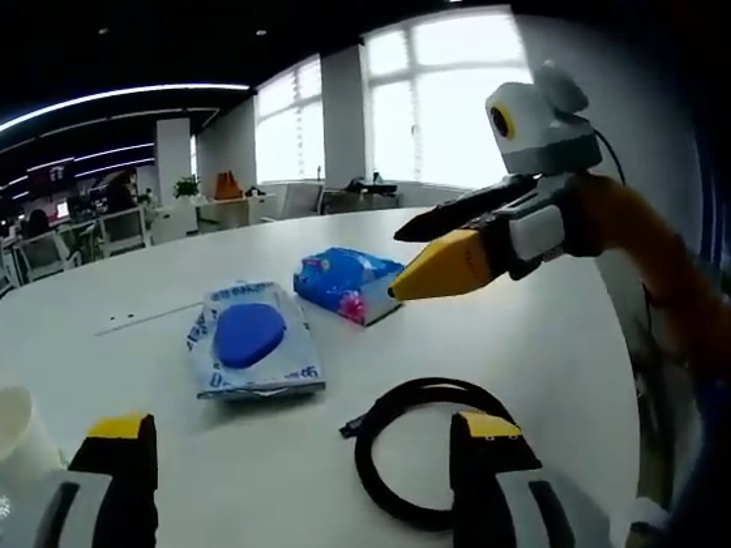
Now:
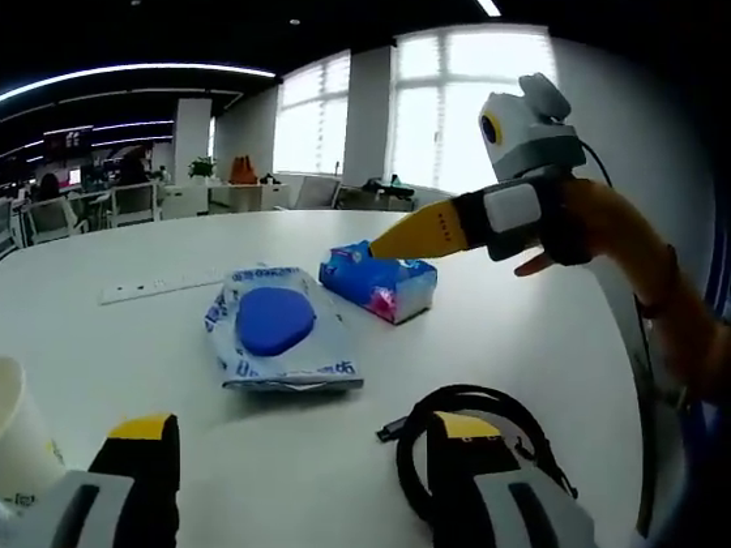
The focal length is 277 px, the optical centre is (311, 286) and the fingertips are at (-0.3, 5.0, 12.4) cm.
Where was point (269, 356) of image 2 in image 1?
[243, 367]
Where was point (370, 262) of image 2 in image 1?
[337, 269]
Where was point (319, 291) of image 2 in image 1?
[290, 302]
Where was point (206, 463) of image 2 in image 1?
[188, 466]
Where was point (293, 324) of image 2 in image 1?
[264, 336]
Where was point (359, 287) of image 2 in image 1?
[330, 294]
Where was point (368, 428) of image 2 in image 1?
[332, 426]
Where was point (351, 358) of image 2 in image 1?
[315, 362]
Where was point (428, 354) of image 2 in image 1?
[395, 351]
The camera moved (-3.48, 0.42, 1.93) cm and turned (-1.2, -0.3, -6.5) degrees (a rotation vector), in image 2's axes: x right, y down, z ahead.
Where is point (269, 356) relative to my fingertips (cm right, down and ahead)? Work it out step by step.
Same point in image 1: (243, 367)
Lens distortion: too large to triangulate
Depth by eye ≈ 22.3 cm
Right of the camera ≈ -3.4 cm
Down from the camera ≈ 5.8 cm
Offset = (right, down, depth) - fingertips = (-3.4, 5.8, 22.3) - (-0.3, 5.0, 12.4) = (-3.1, 0.8, 9.9) cm
Between the fingers? no
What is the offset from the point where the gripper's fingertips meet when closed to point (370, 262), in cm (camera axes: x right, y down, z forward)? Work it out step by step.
Same point in image 1: (337, 269)
Lens distortion: small
Corrected for the turn = (337, 269) rotated by (1.2, 0.3, 6.5) degrees = (341, 266)
Shift in x = 341 - 370 = -29 px
Pixels from centre = 341 - 311 = 30 px
Depth = (focal length * move right - pixels from centre * move ahead) / shift = (277 * (-3.48) - 30 * 1.93) / (-29) = (-963.96 - 57.9) / (-29) = -1021.86 / (-29) = 35.2 cm
Right of the camera = (x - centre x) * depth / focal length = (370 - 311) * 35.2 / 277 = 7.5 cm
Down from the camera = (y - centre y) * depth / focal length = (262 - 286) * 35.2 / 277 = -3.0 cm
Offset = (right, down, depth) - fingertips = (7.5, -3.0, 35.2) - (-0.3, 5.0, 12.4) = (7.8, -8.0, 22.8) cm
Between the fingers? no
